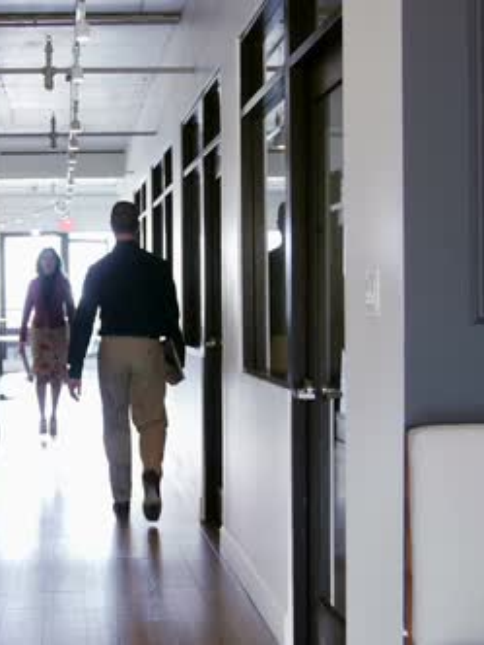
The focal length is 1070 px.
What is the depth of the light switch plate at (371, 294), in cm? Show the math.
Edges: (373, 265), (373, 316)
Real size ≈ 13.1 cm
Size in pixels = 316 − 265 = 51 px
Depth = focal length × real size ÷ size in pixels = 1070 × 13.1 ÷ 51 = 274.8 cm
